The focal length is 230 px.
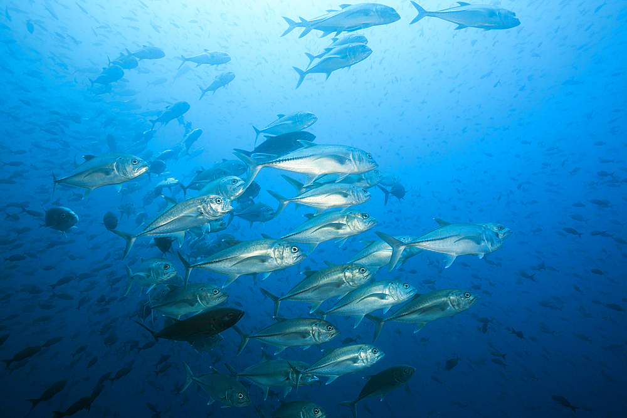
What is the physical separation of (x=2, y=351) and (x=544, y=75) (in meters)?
80.9

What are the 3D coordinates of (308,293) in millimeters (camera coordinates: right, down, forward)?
(-66, 1050, 2875)

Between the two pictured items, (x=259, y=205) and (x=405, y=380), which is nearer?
(x=405, y=380)

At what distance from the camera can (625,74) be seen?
177 ft

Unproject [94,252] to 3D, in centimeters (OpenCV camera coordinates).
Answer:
(-1404, 277, 1485)

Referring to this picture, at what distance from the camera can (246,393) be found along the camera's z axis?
142 inches

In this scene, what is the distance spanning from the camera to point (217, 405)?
30.6 ft

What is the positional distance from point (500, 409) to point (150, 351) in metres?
15.8

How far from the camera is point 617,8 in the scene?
39000 mm

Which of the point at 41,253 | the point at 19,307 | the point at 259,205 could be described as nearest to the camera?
the point at 259,205

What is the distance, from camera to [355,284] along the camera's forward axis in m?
2.97

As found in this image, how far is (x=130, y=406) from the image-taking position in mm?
8195

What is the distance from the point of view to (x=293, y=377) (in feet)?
10.9

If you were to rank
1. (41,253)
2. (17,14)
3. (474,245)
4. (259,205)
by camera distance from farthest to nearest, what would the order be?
(17,14) > (41,253) > (259,205) > (474,245)

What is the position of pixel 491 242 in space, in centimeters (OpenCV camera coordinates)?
(250, 47, 326)

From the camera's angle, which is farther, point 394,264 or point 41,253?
point 41,253

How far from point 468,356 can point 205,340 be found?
14.4 meters

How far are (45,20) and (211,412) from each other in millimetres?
84885

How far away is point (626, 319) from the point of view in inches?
747

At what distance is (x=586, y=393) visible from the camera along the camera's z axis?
1288 cm

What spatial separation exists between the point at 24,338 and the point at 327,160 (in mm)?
13362

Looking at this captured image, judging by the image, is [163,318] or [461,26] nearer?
[461,26]

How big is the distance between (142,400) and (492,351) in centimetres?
1239
